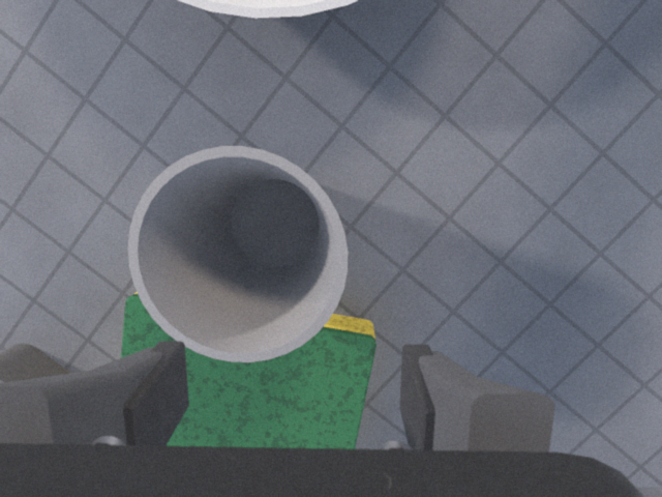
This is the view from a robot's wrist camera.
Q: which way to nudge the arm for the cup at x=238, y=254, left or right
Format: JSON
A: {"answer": "left"}
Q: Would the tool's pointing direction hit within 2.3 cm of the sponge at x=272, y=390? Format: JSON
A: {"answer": false}
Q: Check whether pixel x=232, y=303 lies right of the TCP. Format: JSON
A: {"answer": false}
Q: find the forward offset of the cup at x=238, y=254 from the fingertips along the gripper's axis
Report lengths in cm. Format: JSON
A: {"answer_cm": 10.2}
